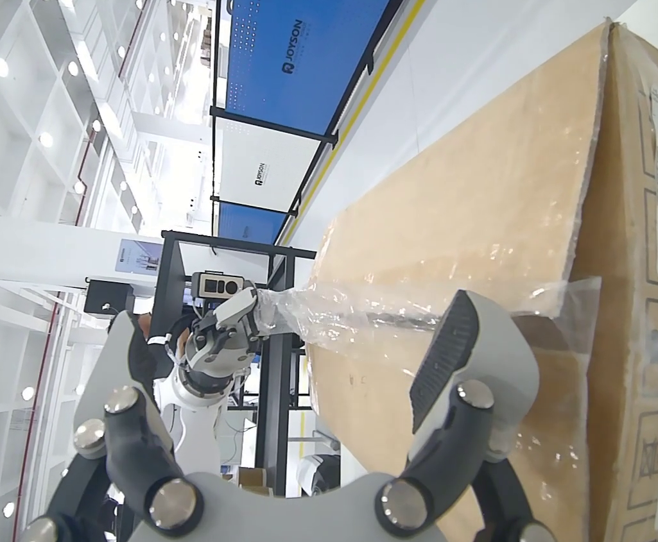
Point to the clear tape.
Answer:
[345, 315]

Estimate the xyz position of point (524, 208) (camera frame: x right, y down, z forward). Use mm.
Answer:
(78, -24, 128)

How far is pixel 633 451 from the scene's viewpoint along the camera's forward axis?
0.096 meters

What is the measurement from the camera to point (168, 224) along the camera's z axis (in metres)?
5.183

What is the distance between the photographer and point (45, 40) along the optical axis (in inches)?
136.92

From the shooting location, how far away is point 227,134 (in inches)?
103.85

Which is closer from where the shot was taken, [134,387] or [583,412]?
[134,387]

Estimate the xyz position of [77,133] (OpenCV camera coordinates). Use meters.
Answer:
(-3.693, -2.014, 4.204)

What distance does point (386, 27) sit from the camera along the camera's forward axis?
1.946 meters

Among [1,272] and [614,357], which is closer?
[614,357]

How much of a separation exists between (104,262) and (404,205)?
394.4 cm

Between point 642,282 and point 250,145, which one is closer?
point 642,282

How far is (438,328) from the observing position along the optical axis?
0.334 feet

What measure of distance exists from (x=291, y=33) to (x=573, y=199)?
7.884 ft

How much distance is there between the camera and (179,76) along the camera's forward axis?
18.160 ft

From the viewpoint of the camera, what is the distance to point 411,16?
1.780m

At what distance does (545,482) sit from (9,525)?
584.2 cm

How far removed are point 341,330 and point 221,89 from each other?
2.627 m
